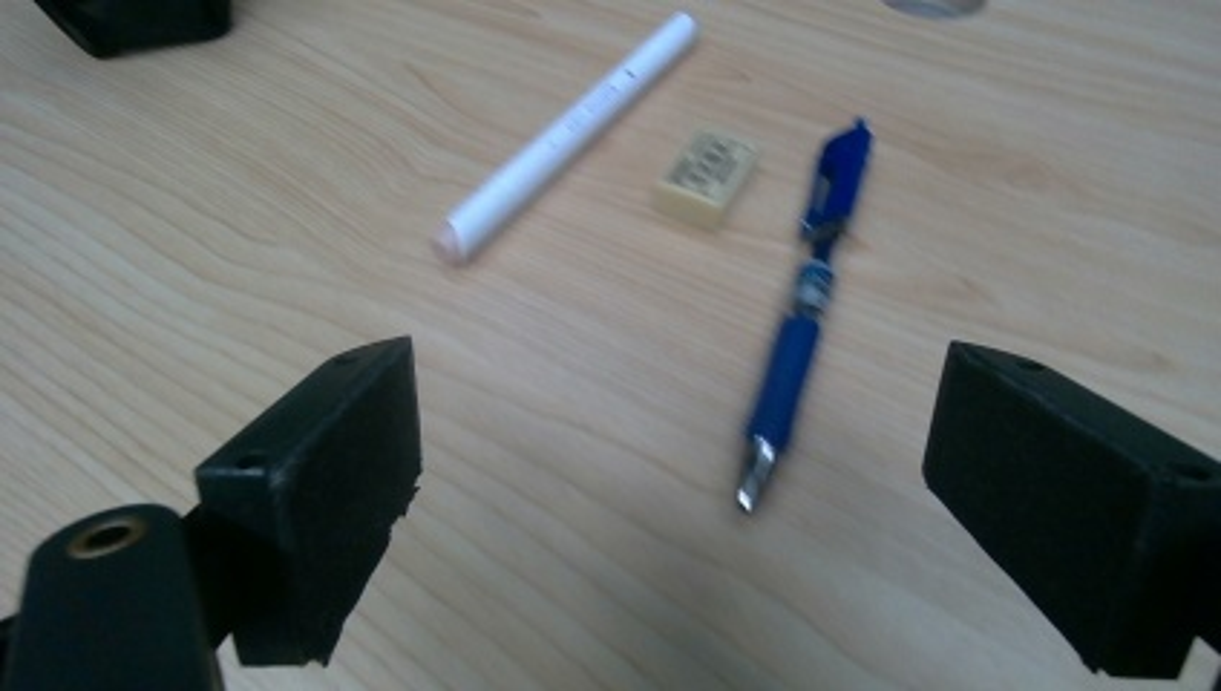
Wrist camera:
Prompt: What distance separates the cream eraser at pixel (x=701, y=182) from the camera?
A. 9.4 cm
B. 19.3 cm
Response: B

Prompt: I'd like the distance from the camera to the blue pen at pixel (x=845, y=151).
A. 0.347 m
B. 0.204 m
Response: B

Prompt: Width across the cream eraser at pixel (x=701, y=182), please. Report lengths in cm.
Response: 2.2 cm.

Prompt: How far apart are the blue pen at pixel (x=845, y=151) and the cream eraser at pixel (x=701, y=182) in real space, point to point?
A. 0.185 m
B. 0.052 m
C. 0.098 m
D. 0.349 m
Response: B

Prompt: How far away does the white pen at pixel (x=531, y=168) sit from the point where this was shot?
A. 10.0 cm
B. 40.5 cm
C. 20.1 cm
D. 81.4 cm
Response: C

